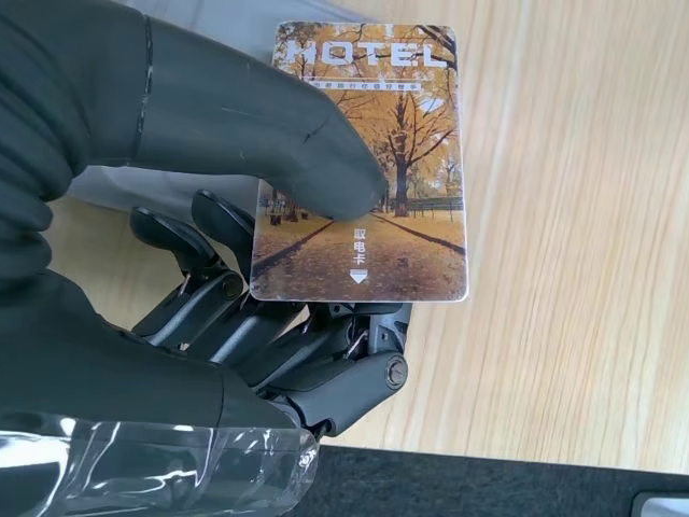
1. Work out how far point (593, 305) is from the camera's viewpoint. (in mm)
205 millimetres.
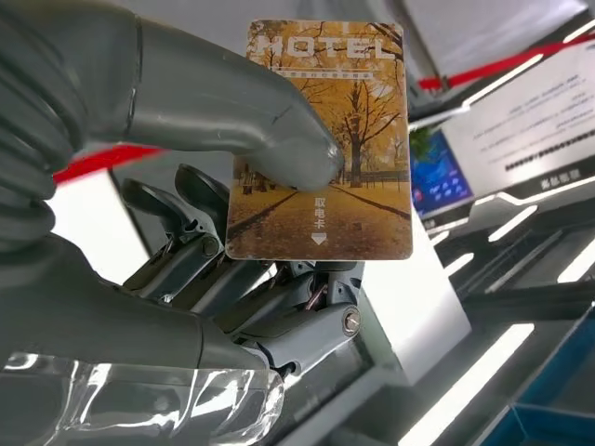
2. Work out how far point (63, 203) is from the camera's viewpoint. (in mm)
3023 millimetres.
